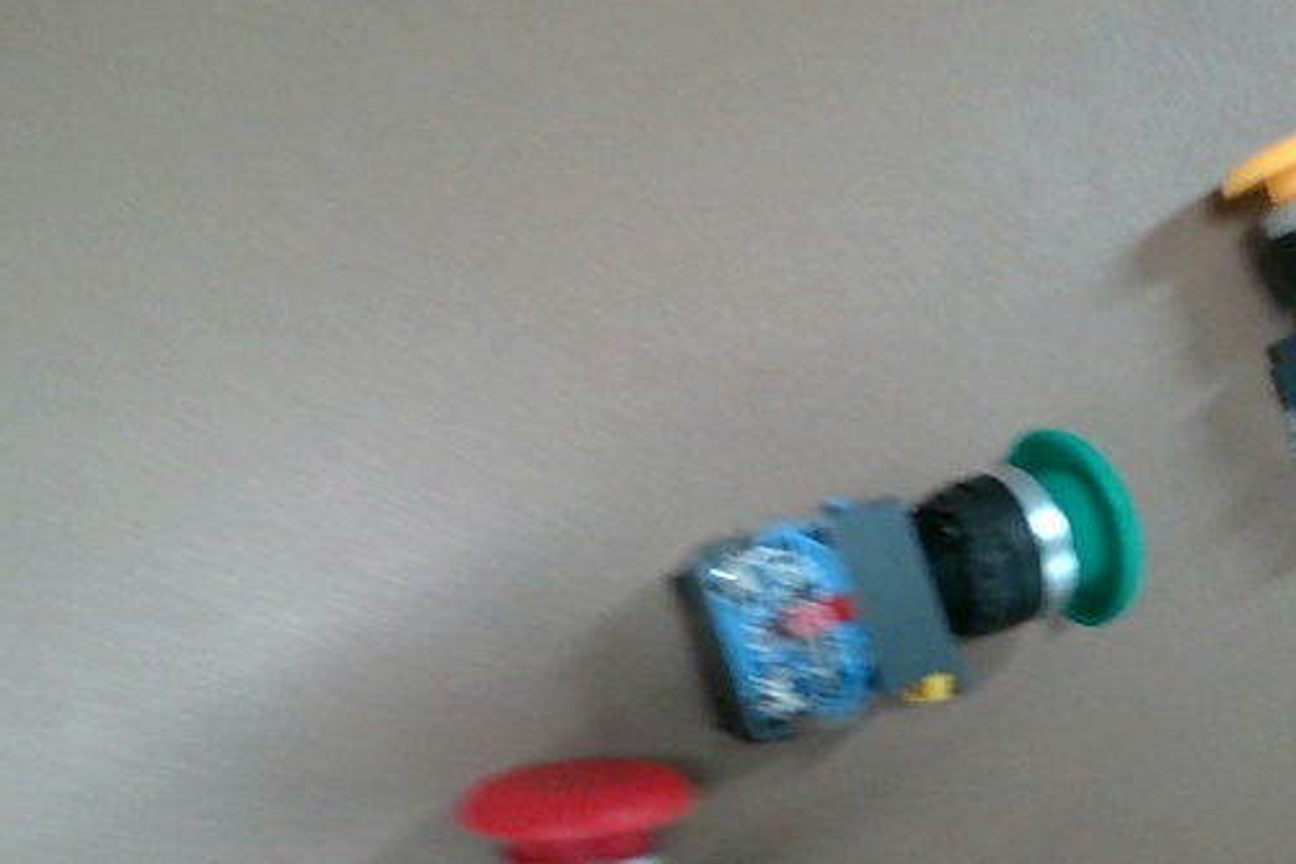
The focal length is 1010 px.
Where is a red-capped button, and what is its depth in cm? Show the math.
Location: (572, 813)
Endpoints: (467, 825), (691, 805)
Apparent span = √((691 - 467)² + (825 - 805)²) = 225 px
Actual span ≈ 3.7 cm
Distance from the camera = focal length × actual span / apparent span = 1010 × 3.7 / 225 = 16.6 cm
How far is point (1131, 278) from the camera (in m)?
0.220
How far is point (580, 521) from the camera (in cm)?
19.4
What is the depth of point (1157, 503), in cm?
21.6
